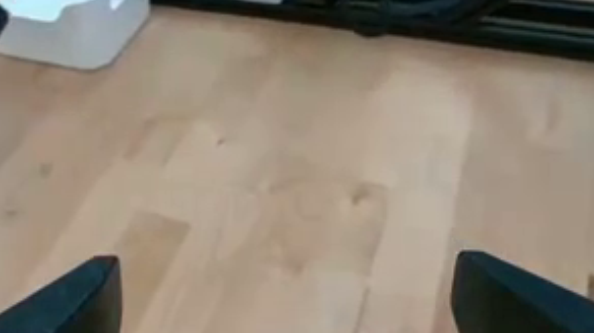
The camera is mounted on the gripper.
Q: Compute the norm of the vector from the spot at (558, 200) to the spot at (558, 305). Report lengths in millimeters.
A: I'd say 462 millimeters.
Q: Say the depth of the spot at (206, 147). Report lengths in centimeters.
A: Close to 56.8 centimeters.
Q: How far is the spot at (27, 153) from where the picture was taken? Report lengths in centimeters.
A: 56.5 centimeters from the camera.
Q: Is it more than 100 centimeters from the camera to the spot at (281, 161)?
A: no
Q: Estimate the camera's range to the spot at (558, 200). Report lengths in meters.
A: Close to 0.519 meters.
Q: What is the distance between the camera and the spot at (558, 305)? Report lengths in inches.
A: Its depth is about 3.4 inches.
